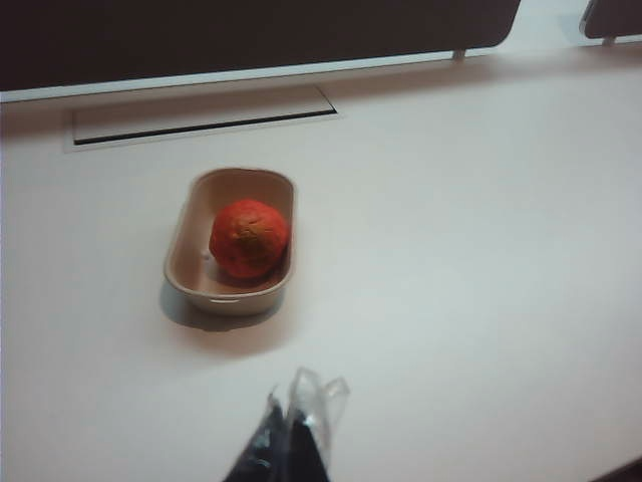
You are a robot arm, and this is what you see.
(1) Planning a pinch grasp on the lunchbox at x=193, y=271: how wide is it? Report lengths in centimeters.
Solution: 11
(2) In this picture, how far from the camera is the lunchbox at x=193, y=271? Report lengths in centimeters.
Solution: 44
